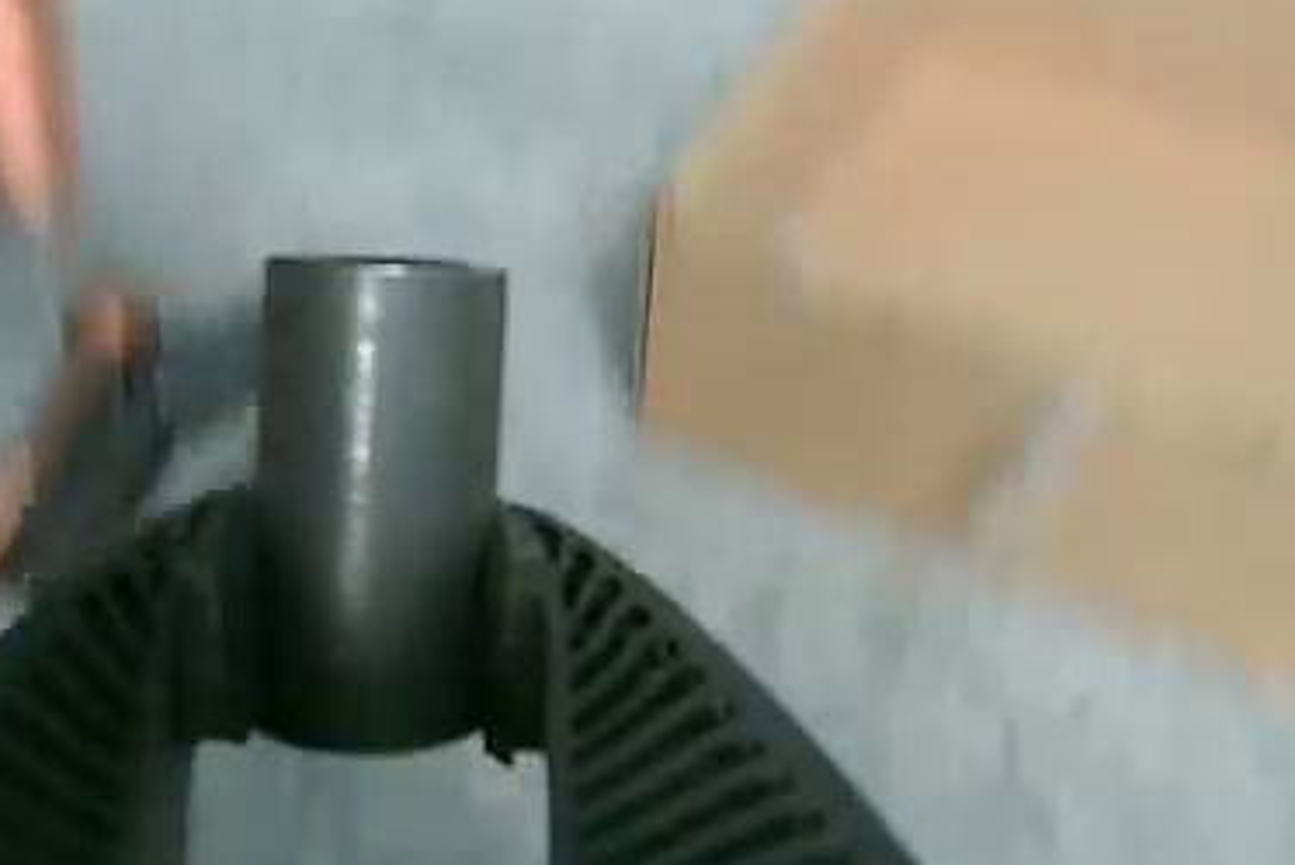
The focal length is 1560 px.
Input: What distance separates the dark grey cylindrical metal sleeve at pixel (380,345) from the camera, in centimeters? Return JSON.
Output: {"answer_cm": 10.7}
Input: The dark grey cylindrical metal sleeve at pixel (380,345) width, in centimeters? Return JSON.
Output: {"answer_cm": 1.7}
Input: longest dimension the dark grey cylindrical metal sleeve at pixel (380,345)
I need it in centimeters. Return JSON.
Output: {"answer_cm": 3.4}
